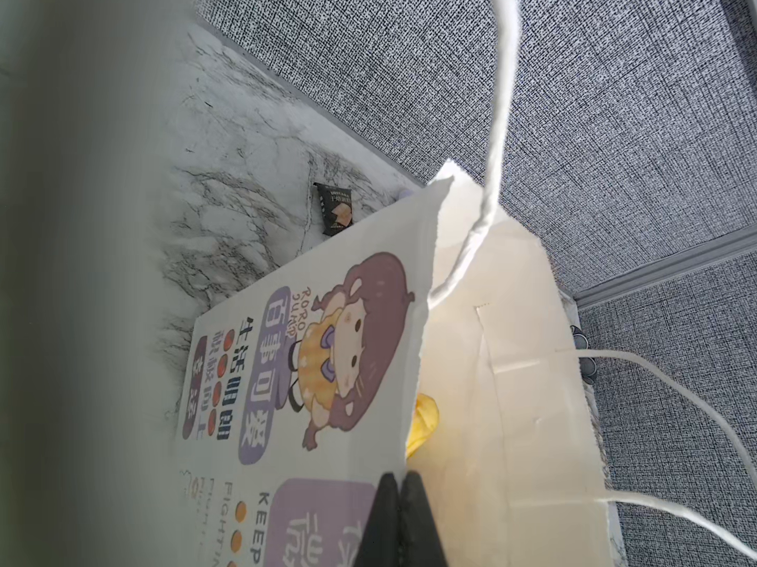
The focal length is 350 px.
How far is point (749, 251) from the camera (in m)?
0.713
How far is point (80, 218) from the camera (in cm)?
29.4
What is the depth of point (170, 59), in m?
0.398
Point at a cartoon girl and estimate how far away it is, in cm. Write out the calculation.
Pixel: (343, 353)
Edges: (307, 426), (389, 253)
Apparent size = sqrt((389 - 307)**2 + (426 - 253)**2) = 191 px
Real size ~ 7.5 cm
Distance from the camera = focal length * real size / apparent size = 350 * 7.5 / 191 = 13.7 cm
